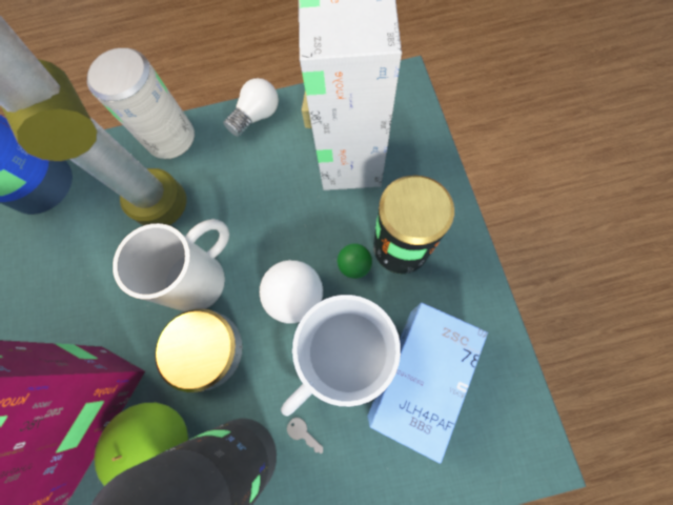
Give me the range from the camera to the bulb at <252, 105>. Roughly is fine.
approximately 47 centimetres
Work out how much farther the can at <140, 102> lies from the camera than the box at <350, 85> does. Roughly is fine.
approximately 10 centimetres
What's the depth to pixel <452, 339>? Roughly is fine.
approximately 35 centimetres
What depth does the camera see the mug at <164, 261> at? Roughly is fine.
approximately 43 centimetres
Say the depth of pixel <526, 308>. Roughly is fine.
approximately 129 centimetres
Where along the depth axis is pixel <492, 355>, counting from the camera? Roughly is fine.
approximately 41 centimetres
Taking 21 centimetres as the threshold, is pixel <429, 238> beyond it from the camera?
yes
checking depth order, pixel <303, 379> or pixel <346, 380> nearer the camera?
pixel <303, 379>
